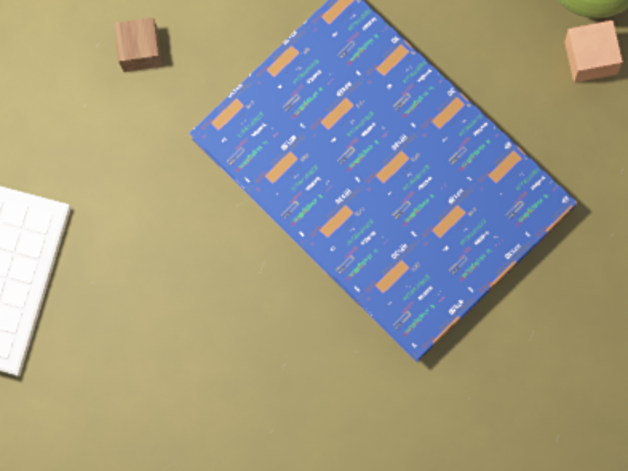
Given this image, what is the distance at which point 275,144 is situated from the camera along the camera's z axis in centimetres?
137.3

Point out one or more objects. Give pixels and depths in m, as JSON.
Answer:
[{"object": "cube", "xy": [593, 51], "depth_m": 1.362}, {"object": "block", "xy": [138, 45], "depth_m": 1.380}]

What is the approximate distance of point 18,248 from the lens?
1.37 m

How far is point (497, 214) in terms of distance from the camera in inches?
53.39

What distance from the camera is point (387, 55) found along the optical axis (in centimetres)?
138.2

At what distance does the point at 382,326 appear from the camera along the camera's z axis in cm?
136.1

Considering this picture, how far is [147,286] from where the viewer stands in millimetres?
1376

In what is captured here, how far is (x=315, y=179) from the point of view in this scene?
53.81 inches

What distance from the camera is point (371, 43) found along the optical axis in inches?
54.50
